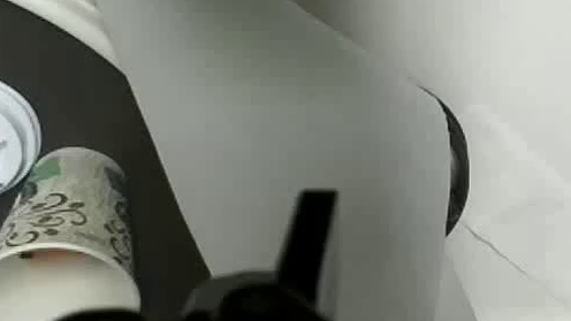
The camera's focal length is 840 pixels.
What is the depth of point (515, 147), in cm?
63.5
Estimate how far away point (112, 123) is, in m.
0.537
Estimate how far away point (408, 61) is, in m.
0.575
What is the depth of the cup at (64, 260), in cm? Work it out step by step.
True span ≈ 8.5 cm
Edges: (3, 225), (139, 303)
Apparent span = sqrt((139 - 3)^2 + (303 - 225)^2) = 157 px
Distance = focal length * true span / apparent span = 840 * 8.5 / 157 = 45.5 cm
